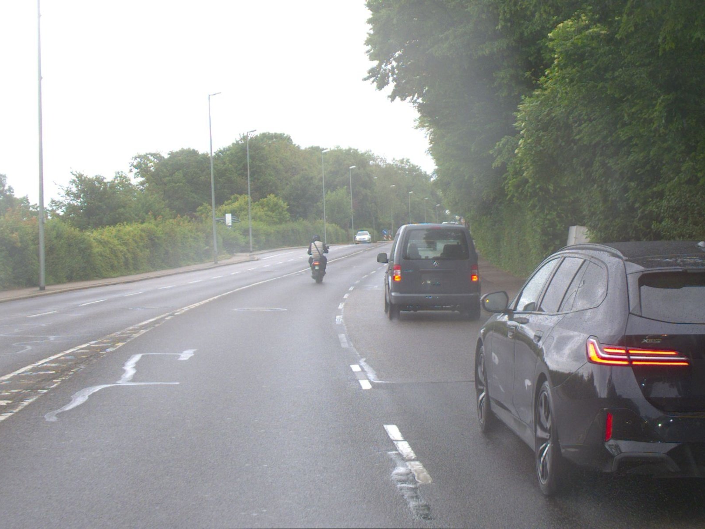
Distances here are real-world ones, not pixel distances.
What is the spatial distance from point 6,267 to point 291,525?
142ft

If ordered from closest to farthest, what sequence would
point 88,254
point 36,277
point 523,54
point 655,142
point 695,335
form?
point 695,335, point 655,142, point 523,54, point 36,277, point 88,254

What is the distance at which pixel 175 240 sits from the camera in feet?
260

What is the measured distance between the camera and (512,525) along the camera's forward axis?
792 centimetres

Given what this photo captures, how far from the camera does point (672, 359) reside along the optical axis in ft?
24.6

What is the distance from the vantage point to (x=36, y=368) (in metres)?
17.1

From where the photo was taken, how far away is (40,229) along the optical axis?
54524 millimetres

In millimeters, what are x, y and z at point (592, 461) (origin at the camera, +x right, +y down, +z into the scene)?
(1226, 997, 7714)

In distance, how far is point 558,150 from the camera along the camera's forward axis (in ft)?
100

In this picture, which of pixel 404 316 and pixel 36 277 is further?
pixel 36 277

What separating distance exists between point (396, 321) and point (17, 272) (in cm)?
2692

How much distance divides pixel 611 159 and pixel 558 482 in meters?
21.0

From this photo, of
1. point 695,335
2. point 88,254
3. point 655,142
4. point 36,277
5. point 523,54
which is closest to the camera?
point 695,335

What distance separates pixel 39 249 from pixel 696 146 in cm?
3382

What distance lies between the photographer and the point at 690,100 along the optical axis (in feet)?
73.6

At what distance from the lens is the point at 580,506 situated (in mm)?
7639

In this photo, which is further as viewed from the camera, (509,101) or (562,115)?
(509,101)

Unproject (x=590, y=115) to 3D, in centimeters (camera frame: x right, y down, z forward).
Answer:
(453, -282, 2873)

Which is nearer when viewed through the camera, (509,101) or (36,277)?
(509,101)

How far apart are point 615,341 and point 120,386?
849 cm

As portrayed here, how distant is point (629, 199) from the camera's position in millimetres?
28247

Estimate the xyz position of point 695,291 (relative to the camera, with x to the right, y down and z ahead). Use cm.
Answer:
(171, 13, 754)

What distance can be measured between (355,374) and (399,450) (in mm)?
5946
